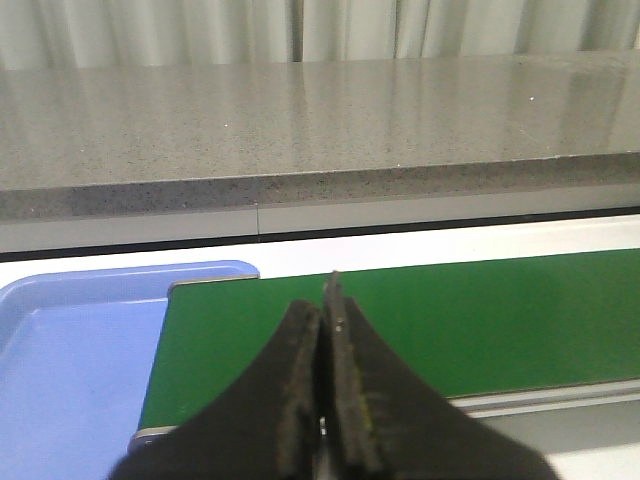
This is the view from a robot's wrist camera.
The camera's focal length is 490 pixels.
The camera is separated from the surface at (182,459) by 5.9 cm.
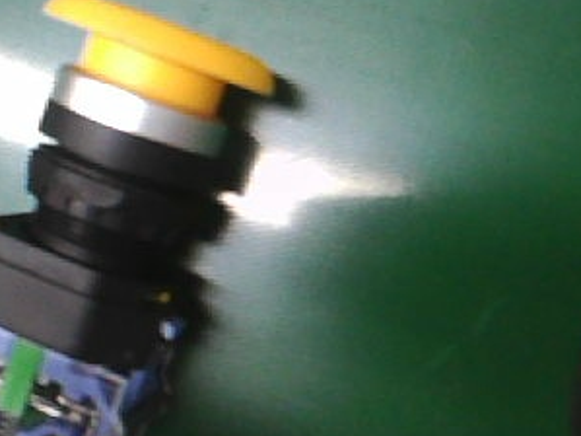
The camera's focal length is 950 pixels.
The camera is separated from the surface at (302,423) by 17.0 cm.
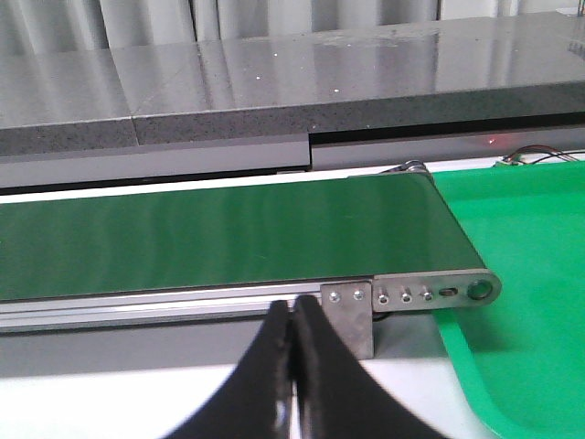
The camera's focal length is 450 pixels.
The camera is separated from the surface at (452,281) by 28.9 cm.
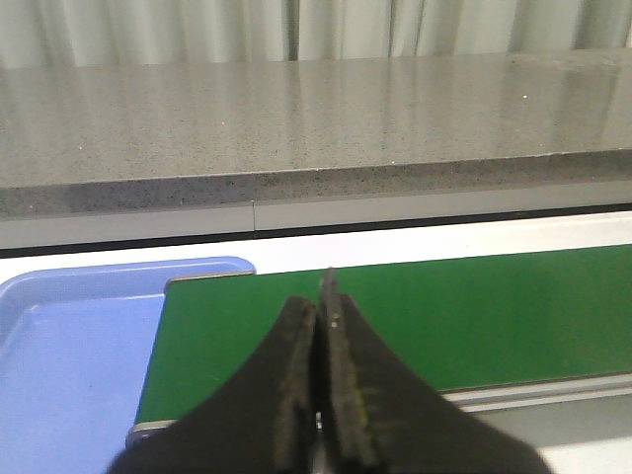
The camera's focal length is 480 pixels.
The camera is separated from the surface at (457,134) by 68.0 cm.
